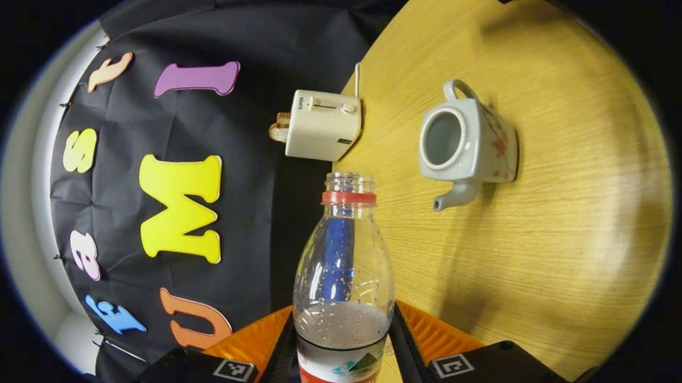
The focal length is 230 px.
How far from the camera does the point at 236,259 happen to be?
0.52 meters

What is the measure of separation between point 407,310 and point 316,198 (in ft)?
1.60

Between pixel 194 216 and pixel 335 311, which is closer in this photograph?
pixel 335 311

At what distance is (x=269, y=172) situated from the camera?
1.828ft

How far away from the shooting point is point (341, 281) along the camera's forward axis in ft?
0.32

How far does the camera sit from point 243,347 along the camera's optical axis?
2.94 inches

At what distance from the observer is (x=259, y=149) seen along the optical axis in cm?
55.2

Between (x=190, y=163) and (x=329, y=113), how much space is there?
406 millimetres

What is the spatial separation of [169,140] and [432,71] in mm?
655

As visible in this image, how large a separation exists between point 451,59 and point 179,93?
67.8 centimetres

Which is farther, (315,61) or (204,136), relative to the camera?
(315,61)

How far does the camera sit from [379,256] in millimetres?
105

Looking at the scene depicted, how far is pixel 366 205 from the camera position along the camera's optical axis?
0.354ft

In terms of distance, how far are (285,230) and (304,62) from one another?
572mm

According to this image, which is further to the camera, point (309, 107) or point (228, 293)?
point (228, 293)

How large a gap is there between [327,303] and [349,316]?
0.043 ft

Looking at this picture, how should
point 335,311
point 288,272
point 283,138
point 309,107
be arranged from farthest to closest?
point 288,272 > point 283,138 > point 309,107 > point 335,311

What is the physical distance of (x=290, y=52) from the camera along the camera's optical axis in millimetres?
564

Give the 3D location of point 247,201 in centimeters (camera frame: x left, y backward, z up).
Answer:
(23.9, -54.0, -2.4)

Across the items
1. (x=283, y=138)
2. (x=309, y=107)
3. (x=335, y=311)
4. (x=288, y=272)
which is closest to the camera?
(x=335, y=311)

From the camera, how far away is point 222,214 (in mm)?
524

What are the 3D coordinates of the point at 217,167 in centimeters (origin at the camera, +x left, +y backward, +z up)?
(32.4, -52.5, 7.9)

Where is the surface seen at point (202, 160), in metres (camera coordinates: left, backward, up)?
(0.367, -0.515, 0.102)
